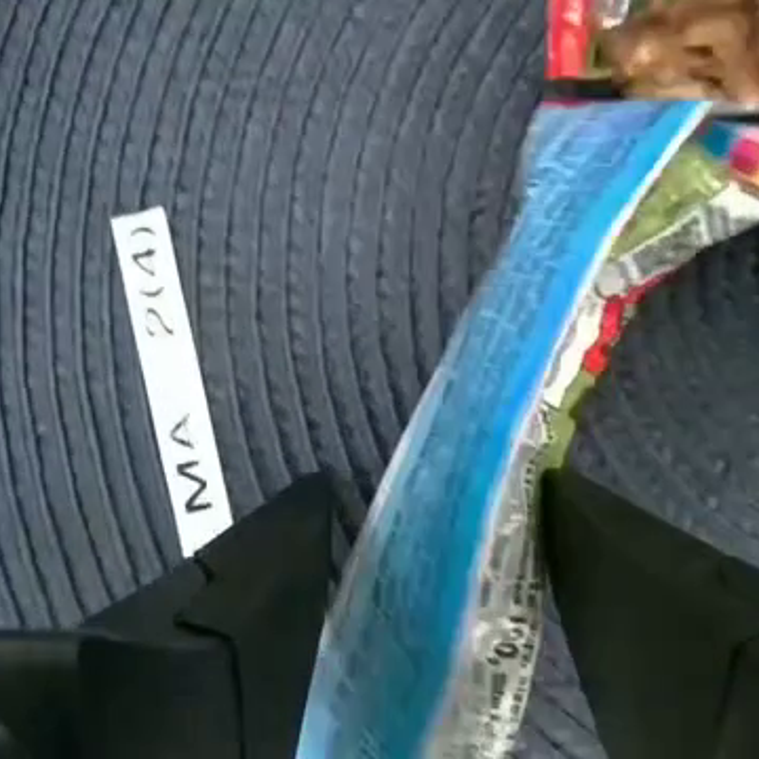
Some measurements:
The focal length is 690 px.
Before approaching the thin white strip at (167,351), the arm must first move 1.8 inches to the left and 0.9 inches up.
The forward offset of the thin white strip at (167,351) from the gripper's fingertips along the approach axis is 0.5 inches.
